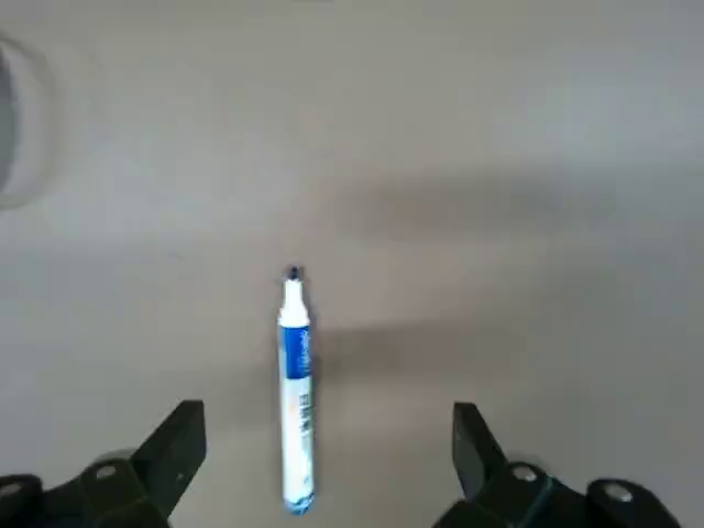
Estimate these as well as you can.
- pixel (106, 167) range from camera: 9 in
- distance camera to the marker at (296, 407): 9 in
- point-to-point distance pixel (431, 155)–the marker at (296, 407): 6 in
- estimated depth of pixel (431, 155): 9 in
- foreground pick, pixel (147, 433) vs pixel (265, 41): pixel (265, 41)
